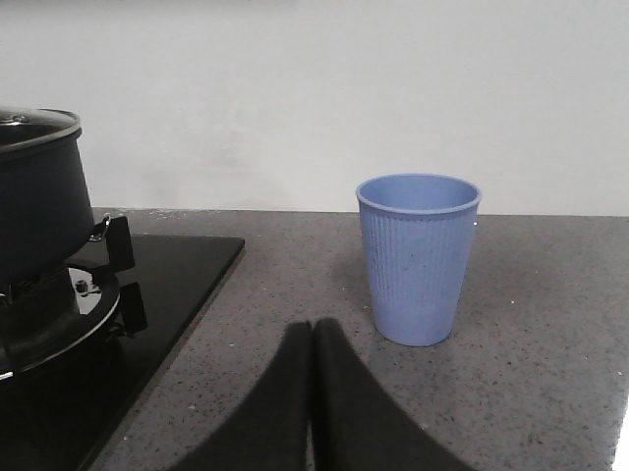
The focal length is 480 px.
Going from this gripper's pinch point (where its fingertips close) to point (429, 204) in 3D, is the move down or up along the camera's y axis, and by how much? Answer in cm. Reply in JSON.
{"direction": "up", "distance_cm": 4.6}

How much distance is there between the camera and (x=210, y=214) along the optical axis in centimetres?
59.6

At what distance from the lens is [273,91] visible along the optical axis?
21.49 inches

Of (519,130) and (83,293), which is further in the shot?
(519,130)

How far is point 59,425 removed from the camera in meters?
0.274

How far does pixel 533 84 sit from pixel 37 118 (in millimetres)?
463

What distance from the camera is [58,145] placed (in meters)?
0.322

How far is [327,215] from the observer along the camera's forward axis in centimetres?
58.2

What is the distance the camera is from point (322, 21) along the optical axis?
1.677 ft

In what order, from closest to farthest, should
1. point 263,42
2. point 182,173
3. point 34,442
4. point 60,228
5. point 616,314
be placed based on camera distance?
point 34,442 → point 60,228 → point 616,314 → point 263,42 → point 182,173

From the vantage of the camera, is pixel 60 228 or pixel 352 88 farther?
pixel 352 88

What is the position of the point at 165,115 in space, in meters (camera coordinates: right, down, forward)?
(-0.172, -0.128, 0.572)

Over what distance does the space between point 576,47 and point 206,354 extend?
1.501 feet

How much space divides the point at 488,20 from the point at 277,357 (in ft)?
1.629

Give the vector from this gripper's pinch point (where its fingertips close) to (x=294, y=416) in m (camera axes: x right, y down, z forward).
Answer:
(-0.006, -0.003, -0.043)

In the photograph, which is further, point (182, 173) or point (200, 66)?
point (182, 173)

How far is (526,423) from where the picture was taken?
27.2 cm

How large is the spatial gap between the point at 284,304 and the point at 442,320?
0.133m

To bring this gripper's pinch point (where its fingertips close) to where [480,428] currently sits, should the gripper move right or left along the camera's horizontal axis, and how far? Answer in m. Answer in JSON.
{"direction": "right", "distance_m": 0.090}

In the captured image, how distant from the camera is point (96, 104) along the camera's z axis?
0.577 m

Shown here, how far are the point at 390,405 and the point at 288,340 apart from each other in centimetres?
2.9

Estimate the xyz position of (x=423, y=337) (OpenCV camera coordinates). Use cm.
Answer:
(7.6, 7.7, 33.0)

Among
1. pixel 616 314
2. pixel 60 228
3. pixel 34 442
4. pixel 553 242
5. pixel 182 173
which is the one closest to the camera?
pixel 34 442

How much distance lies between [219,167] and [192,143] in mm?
42

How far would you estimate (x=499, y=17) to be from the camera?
0.489 metres

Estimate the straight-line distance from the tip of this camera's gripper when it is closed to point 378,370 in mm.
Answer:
213

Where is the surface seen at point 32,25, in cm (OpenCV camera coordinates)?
(-31.3, -22.4, 54.8)
